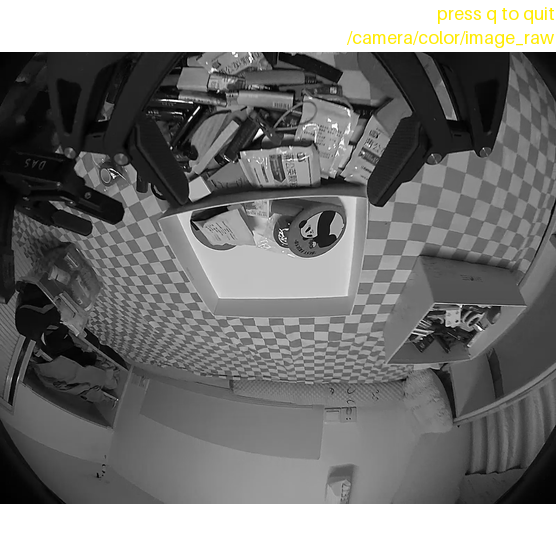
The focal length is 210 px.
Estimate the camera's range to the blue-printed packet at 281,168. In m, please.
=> 0.242 m
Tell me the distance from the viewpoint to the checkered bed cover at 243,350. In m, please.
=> 0.716 m
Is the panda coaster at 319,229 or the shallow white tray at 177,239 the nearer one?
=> the panda coaster
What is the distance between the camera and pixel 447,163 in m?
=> 0.210 m
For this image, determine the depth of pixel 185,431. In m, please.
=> 0.879 m
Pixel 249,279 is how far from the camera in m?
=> 0.445 m
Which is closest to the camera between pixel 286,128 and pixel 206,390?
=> pixel 286,128
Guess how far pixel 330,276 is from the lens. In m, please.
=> 0.415 m
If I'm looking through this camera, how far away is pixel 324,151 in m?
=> 0.231 m
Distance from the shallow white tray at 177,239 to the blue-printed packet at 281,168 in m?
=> 0.227 m
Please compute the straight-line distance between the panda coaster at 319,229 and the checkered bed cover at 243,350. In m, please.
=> 0.580 m
